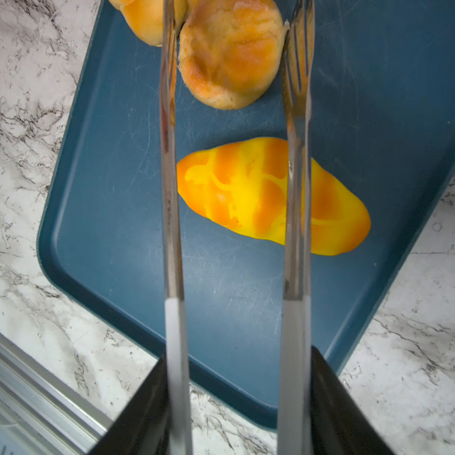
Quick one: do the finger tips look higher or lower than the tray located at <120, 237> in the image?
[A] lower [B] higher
A
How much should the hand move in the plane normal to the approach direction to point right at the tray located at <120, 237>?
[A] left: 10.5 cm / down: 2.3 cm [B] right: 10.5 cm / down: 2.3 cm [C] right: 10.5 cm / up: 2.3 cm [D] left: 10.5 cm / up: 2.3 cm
A
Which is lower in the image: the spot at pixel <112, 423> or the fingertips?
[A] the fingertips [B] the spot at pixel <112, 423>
B
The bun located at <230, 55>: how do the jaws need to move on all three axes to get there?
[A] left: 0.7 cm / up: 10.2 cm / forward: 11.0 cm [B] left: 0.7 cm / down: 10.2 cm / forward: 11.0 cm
A
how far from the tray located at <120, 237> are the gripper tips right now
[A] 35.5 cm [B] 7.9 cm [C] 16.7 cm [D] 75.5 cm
C
